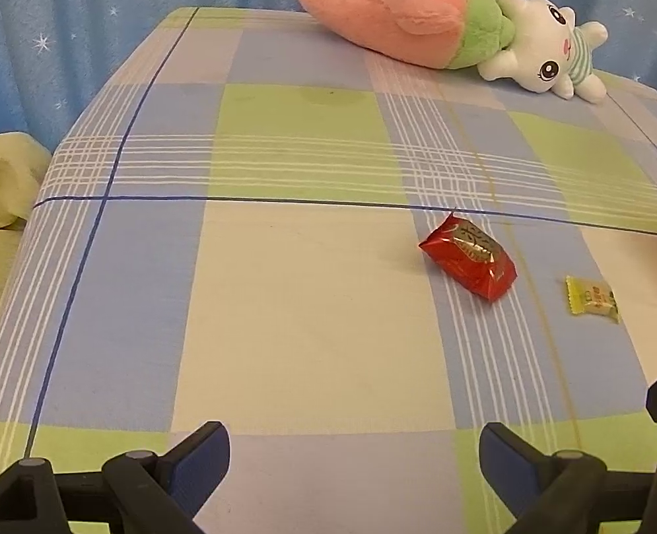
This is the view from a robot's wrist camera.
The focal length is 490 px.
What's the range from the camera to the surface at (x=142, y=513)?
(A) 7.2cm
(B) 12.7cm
A
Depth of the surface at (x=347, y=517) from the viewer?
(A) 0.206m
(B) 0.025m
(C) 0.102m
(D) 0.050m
A
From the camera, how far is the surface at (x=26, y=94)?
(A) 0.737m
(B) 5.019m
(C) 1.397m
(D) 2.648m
A
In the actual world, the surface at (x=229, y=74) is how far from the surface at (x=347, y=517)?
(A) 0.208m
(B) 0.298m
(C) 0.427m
C
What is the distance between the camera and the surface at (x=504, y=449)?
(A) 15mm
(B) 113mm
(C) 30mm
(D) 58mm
B
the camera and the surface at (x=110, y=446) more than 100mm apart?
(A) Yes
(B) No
A
